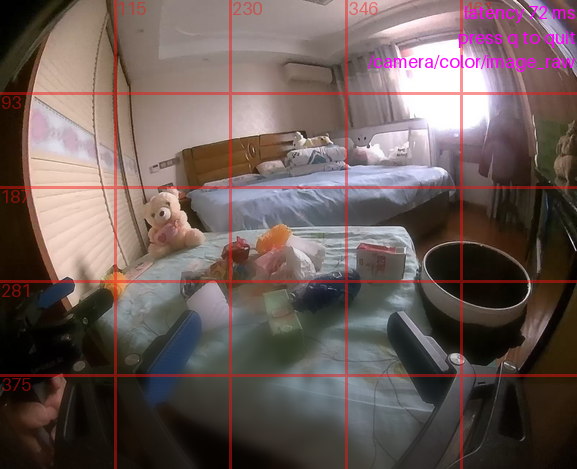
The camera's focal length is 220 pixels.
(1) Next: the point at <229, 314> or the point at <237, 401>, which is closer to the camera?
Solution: point at <237, 401>
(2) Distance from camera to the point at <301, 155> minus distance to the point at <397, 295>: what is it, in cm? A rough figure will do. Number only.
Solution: 164
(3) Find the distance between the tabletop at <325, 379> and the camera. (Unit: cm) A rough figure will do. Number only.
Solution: 20
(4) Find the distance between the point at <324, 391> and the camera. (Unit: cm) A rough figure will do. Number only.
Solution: 18
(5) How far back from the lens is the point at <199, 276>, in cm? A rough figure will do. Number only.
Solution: 38
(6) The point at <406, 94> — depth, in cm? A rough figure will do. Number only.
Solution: 207
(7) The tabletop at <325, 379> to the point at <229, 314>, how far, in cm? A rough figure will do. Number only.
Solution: 15
